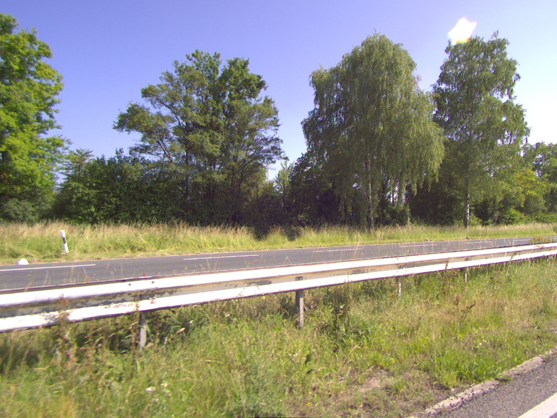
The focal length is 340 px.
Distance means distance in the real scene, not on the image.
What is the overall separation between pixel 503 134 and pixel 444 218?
1251 centimetres

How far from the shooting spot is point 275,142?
27.2m

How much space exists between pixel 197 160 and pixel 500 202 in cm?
4721

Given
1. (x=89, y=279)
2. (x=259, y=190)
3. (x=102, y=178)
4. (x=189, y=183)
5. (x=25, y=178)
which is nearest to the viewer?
(x=89, y=279)

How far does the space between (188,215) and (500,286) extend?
2297 centimetres

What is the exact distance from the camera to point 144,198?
964 inches

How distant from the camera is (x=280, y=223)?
30.8 m

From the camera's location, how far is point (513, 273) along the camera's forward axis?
6848 millimetres

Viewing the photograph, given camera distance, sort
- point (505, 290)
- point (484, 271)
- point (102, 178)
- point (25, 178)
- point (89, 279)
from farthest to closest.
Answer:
1. point (102, 178)
2. point (25, 178)
3. point (89, 279)
4. point (484, 271)
5. point (505, 290)

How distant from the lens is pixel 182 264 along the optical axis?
13447mm

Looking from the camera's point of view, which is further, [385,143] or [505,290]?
[385,143]

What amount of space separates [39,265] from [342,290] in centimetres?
1364

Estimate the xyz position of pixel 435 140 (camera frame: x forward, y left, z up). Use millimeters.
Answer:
(24567, -11272, 4705)

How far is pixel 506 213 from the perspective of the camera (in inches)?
2074

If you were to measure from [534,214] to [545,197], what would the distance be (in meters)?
12.6

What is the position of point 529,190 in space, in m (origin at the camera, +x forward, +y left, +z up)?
(59.00, -43.48, 3.03)

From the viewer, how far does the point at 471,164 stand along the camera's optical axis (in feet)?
108

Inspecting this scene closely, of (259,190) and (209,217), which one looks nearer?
(209,217)

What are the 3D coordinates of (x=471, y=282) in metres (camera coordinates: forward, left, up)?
(7.13, -4.05, -1.48)

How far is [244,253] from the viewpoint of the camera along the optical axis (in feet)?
54.4

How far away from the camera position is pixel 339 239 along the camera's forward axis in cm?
2280

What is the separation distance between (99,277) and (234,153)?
18.0 m

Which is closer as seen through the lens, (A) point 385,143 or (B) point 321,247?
(B) point 321,247
